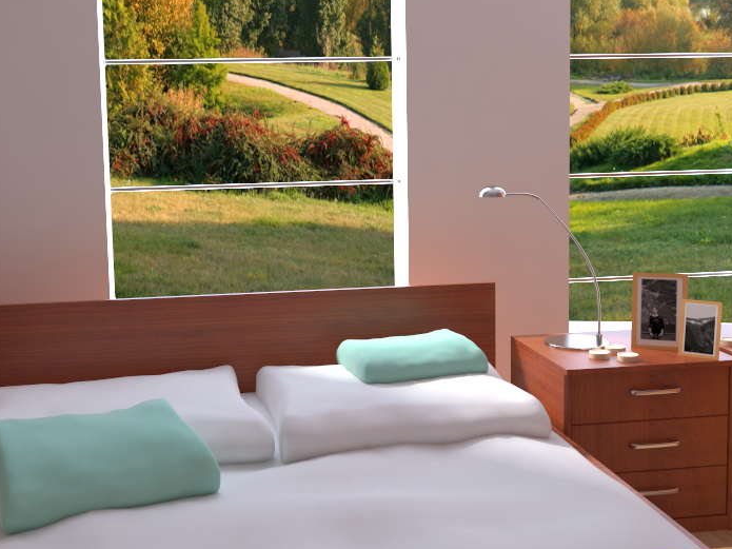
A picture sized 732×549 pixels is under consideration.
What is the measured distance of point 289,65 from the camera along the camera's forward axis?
187 inches

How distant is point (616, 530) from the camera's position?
161 centimetres

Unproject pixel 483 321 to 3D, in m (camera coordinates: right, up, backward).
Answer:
(0.33, -0.13, -2.66)

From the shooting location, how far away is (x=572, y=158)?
193 inches

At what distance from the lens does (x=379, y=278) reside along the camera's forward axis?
4.98m

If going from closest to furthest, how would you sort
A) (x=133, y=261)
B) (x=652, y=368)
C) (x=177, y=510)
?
(x=177, y=510) < (x=652, y=368) < (x=133, y=261)

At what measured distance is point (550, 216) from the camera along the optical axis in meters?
2.92

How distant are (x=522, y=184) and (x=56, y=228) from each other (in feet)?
4.59

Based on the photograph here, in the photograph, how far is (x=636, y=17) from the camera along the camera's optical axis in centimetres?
476

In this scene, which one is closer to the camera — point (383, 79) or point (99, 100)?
point (99, 100)

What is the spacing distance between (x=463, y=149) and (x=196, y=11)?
2314 mm

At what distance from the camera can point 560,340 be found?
2488 millimetres

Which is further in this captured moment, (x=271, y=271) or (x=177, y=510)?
(x=271, y=271)

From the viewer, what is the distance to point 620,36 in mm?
4783

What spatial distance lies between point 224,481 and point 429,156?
1.30 meters

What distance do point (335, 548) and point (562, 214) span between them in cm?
163

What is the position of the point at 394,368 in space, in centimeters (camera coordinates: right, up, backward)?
(7, -22, -224)

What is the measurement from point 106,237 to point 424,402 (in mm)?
1109

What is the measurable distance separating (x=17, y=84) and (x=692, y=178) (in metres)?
3.50

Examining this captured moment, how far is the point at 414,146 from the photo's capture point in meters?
2.80

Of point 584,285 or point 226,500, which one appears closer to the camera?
point 226,500

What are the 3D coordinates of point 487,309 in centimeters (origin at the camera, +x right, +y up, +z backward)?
(34, -10, -265)

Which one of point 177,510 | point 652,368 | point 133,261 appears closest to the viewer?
point 177,510
